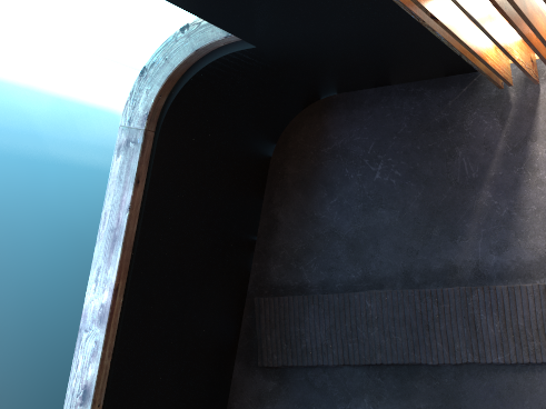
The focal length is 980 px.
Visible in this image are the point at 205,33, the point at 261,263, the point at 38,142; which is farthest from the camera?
the point at 261,263

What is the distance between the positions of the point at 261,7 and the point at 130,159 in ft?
4.35

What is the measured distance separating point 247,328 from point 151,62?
2.24 meters

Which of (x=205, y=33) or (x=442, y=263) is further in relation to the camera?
(x=442, y=263)

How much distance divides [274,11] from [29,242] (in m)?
2.53

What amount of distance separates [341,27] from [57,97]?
8.15 feet

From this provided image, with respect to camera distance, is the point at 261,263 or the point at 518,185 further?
the point at 261,263

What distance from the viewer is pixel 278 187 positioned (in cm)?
689

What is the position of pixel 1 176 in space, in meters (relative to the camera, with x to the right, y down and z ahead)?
(-1.71, -0.17, 6.07)

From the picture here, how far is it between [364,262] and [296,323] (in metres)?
0.62

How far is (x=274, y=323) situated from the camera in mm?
6803

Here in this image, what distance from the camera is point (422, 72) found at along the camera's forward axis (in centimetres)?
628

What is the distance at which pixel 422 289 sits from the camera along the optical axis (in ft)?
21.1

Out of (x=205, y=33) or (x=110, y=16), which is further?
(x=110, y=16)

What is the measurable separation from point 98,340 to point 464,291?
2293 mm

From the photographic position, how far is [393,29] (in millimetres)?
5153

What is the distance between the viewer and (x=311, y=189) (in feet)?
22.3

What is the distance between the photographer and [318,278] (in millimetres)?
6719

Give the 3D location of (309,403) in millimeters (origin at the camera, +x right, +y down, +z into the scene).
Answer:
(222, 1270, 6682)

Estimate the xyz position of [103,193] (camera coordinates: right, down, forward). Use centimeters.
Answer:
(-123, -7, 712)

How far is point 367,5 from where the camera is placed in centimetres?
469

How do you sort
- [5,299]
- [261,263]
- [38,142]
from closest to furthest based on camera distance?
[5,299] < [38,142] < [261,263]

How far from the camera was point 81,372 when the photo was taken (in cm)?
547
